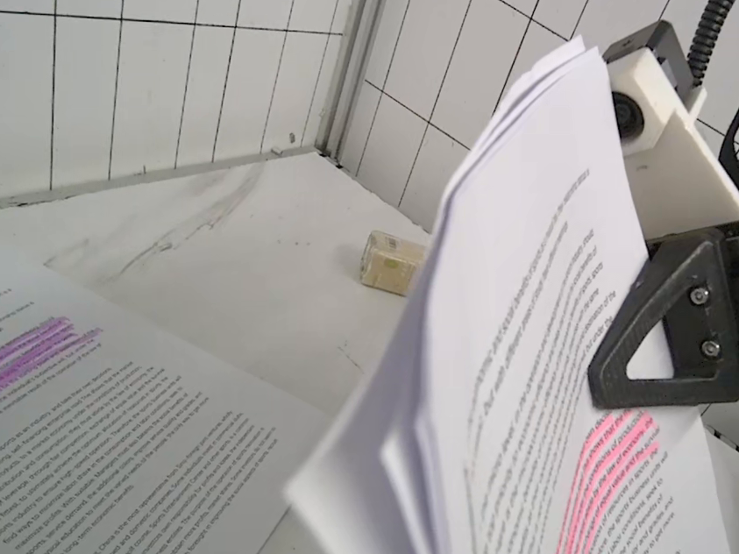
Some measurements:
What distance is the spot at 465,535 from the camera at? Answer in a sentence. The spot at 465,535 appears at a camera distance of 9.3 centimetres.
The spot at 553,259 is how far from the camera? Answer in a sentence. From where the picture was taken, the spot at 553,259 is about 15.5 centimetres away.
Identify the one closer to the camera: the spot at 709,534 or the spot at 412,146. Answer in a sentence. In this photo, of the spot at 709,534 and the spot at 412,146, the one closer to the camera is the spot at 709,534.
distance from the spot at 709,534 to the spot at 427,48? Answer in a sentence. Between the spot at 709,534 and the spot at 427,48, the distance is 66.2 centimetres.
What's the distance from my viewpoint to the spot at 427,48? Answer in a sentence. Seen from the camera, the spot at 427,48 lies at a depth of 77.7 centimetres.
What's farther from the viewpoint: the spot at 309,1 or the spot at 529,355? Answer in a sentence. Between the spot at 309,1 and the spot at 529,355, the more distant from the lens is the spot at 309,1.
how far between the spot at 529,355 and the spot at 553,259
Answer in a sentence. The real-world distance between the spot at 529,355 and the spot at 553,259 is approximately 2.9 centimetres.
